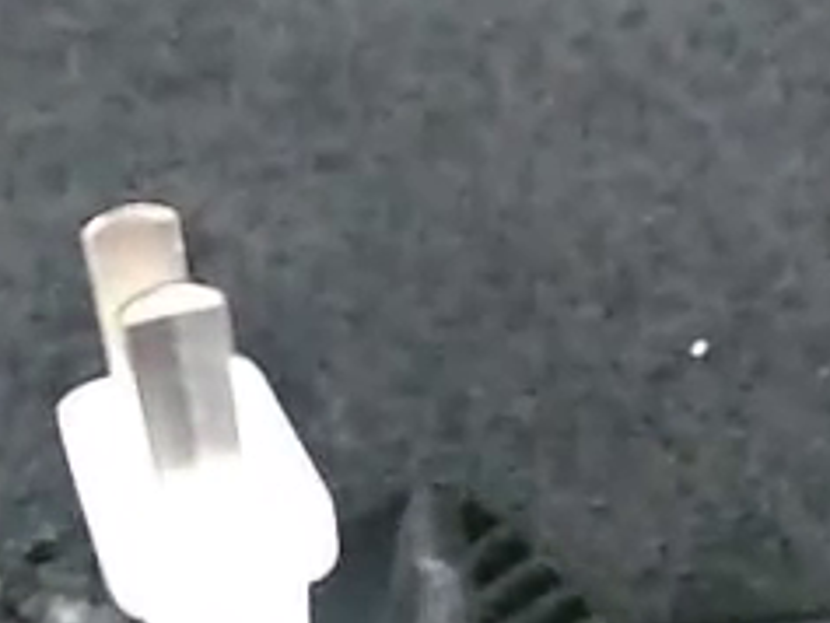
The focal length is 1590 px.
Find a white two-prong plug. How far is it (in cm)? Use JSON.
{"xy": [183, 495], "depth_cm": 10.5}
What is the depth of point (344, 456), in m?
0.115
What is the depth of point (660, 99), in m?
0.107
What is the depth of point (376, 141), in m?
0.106
